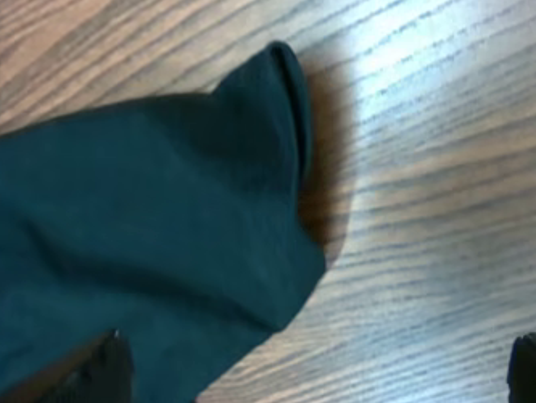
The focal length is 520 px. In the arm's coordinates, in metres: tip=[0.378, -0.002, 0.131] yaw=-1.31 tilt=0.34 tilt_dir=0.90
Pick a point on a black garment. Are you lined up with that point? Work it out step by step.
Black garment: at (92, 226)
Where the gripper would land: (385, 198)
Offset right in the image: about -0.147 m
Offset up in the image: about -0.021 m
Image right, in the arm's axes = (cos(yaw), sin(yaw)) = (cos(-1.31), sin(-1.31)) = (0.258, -0.966)
Image up, in the arm's axes = (-sin(yaw), cos(yaw)) = (0.966, 0.258)
Move = offset right * image right + offset up * image up = -0.147 * (0.258, -0.966) + (-0.021) * (0.966, 0.258) = (-0.058, 0.137) m
New position = tip + move = (0.378, -0.002) + (-0.058, 0.137) = (0.320, 0.135) m
Distance to move = sqrt((-0.058)^2 + 0.137^2) = 0.149 m
Lined up (within 0.02 m)? 0.149 >= 0.02, so no
